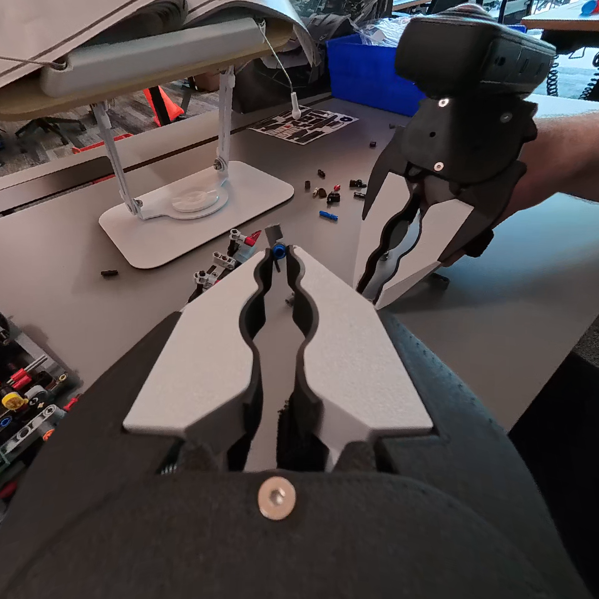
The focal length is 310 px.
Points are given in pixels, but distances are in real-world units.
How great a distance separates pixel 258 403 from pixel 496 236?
1.077ft

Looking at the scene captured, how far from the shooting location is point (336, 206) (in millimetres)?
375

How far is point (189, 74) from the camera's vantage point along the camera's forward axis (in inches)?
10.67

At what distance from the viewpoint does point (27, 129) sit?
3018 mm

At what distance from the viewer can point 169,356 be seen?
0.078 metres

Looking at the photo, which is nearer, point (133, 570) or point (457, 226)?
point (133, 570)

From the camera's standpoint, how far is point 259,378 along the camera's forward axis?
0.250ft

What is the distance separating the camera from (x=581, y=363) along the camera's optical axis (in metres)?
0.264

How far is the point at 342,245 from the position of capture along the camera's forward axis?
0.325 metres

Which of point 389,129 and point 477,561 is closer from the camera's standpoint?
point 477,561

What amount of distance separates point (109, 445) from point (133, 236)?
1.147ft

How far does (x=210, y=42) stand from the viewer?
0.852 ft

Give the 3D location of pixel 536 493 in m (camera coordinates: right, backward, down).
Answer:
(0.040, -0.058, 0.033)

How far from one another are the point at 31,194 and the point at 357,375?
60.8 centimetres

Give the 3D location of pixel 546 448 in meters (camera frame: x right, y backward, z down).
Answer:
(0.148, -0.205, 0.089)

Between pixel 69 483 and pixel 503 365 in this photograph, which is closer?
pixel 69 483

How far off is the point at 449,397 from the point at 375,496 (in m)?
0.031

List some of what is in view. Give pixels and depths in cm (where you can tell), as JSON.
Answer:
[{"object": "white stand", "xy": [189, 217], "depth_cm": 36.4}, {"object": "sticker sheet", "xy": [305, 123]}, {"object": "blue bin", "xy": [362, 69], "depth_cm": 57.6}, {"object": "grey table", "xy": [49, 253], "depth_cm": 34.3}]
